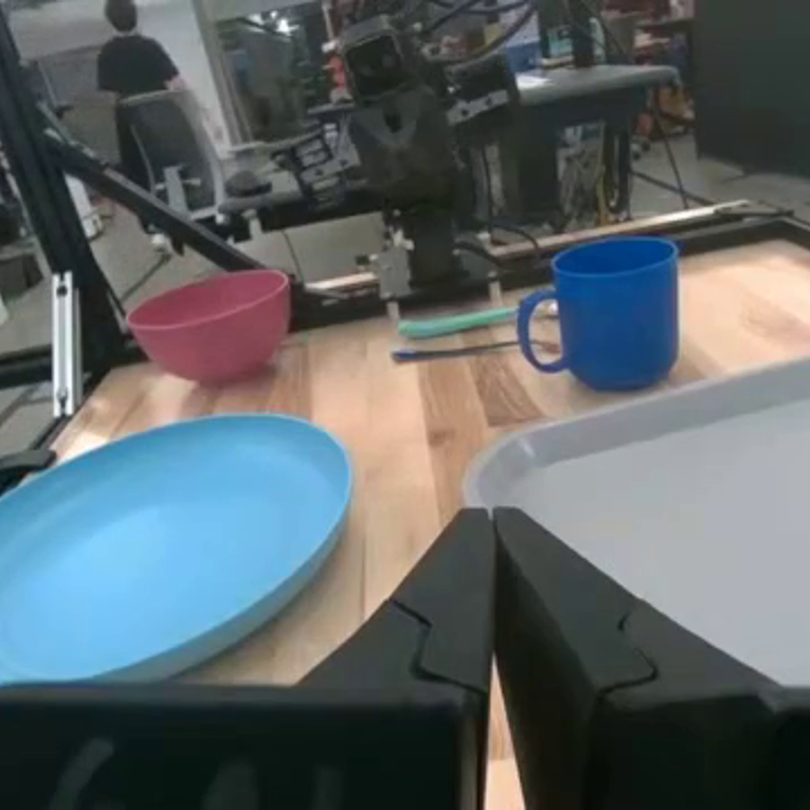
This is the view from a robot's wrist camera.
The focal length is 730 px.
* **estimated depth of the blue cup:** 47.7 cm
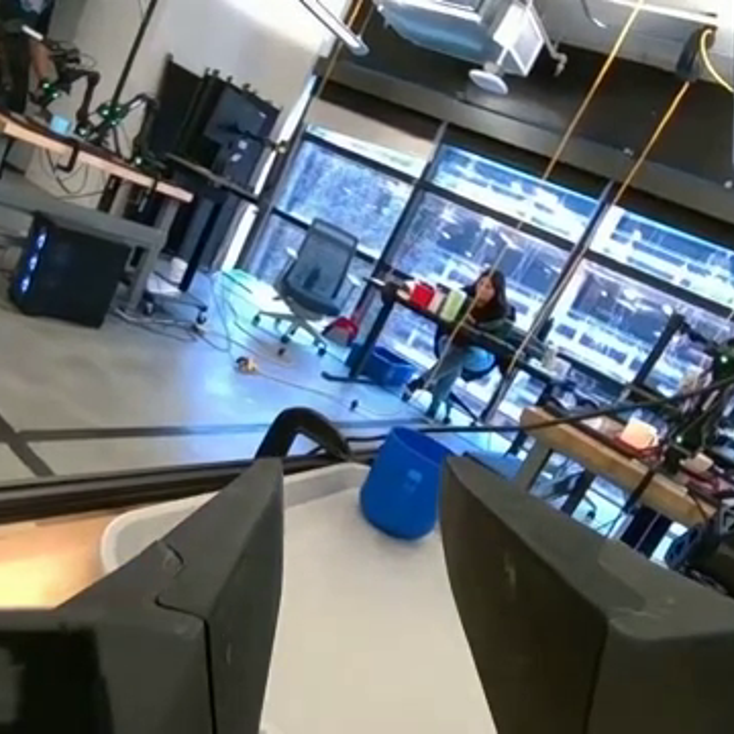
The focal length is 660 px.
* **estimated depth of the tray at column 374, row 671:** 43.9 cm
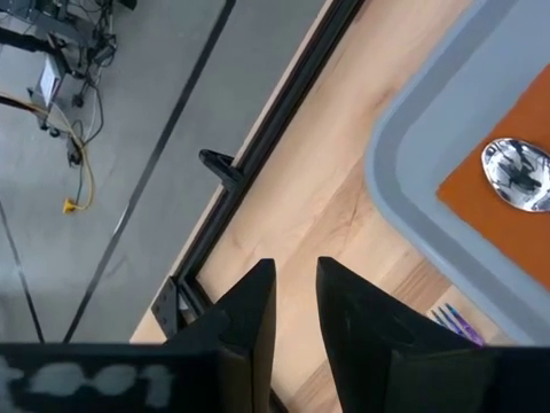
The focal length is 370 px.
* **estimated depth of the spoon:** 23.3 cm
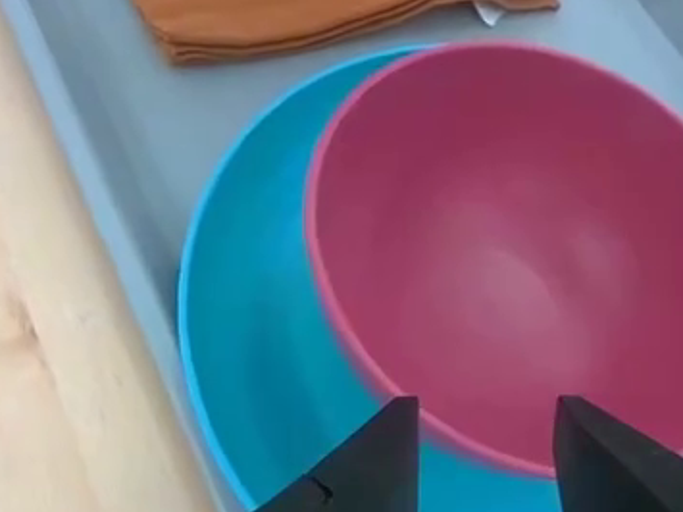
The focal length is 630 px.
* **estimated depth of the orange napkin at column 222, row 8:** 29.5 cm
